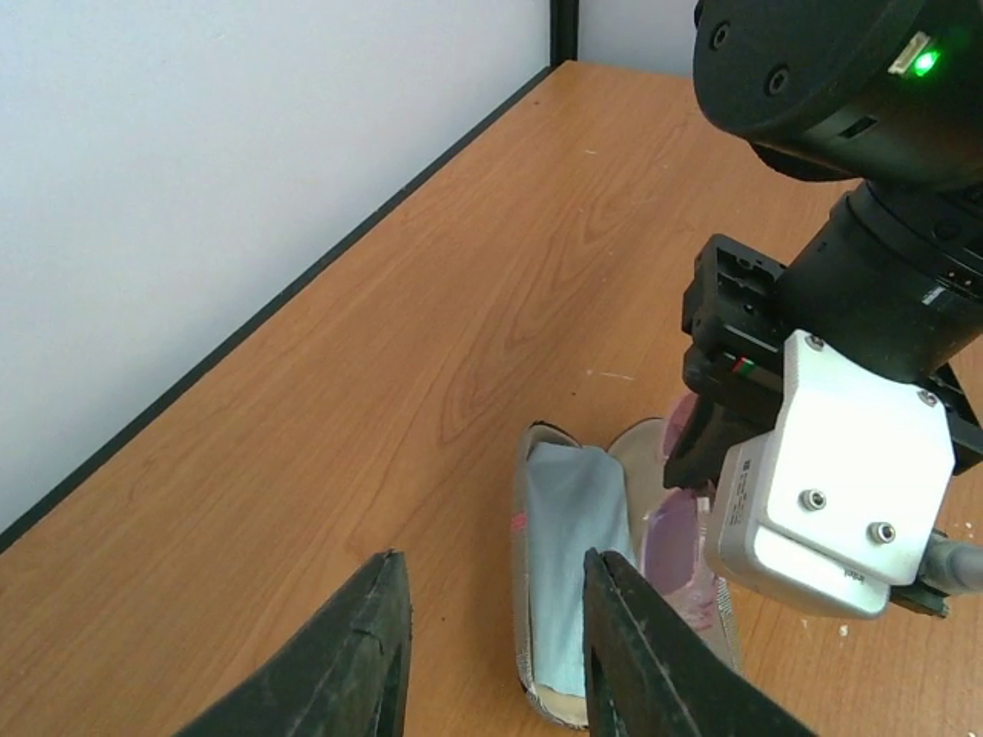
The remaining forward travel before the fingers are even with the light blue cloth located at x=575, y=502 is 19.8 centimeters.
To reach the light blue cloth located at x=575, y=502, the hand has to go right.
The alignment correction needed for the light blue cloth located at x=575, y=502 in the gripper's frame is 4.5 centimeters to the right and 13.3 centimeters down.
